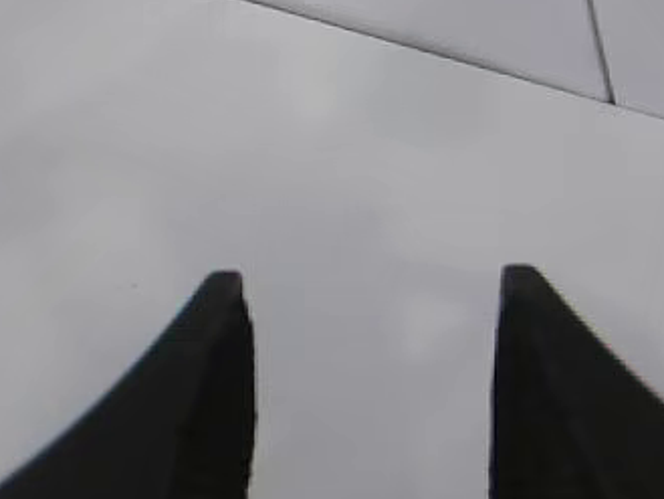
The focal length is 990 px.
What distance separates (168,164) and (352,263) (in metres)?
0.140

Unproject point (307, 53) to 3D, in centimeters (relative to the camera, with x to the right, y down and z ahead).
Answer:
(-1.4, -10.9, 54.8)

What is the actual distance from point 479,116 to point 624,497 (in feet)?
1.345

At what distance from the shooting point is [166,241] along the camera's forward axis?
50.5 centimetres

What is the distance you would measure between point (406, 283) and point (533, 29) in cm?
12.8

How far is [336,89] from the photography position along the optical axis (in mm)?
523

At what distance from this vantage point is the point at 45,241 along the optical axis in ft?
1.771

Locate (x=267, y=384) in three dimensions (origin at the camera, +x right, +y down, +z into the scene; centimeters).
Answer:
(-2.7, 5.7, 43.3)

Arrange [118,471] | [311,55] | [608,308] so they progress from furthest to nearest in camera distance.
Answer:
[311,55] → [608,308] → [118,471]

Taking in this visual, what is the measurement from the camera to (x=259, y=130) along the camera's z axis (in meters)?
0.527

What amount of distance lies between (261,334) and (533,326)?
0.353 metres

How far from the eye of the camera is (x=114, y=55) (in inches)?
24.25

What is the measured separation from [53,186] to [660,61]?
0.337 metres

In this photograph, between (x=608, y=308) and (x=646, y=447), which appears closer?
(x=646, y=447)

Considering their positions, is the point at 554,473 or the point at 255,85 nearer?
the point at 554,473

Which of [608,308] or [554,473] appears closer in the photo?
[554,473]

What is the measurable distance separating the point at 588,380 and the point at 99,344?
1.359 ft

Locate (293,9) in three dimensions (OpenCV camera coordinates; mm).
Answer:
(-23, -140, 568)

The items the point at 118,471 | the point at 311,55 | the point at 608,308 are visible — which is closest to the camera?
the point at 118,471

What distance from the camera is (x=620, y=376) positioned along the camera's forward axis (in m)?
0.092

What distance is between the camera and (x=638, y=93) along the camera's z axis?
1.403 ft

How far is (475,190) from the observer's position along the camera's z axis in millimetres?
449

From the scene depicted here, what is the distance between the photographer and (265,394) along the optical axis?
1.413 feet
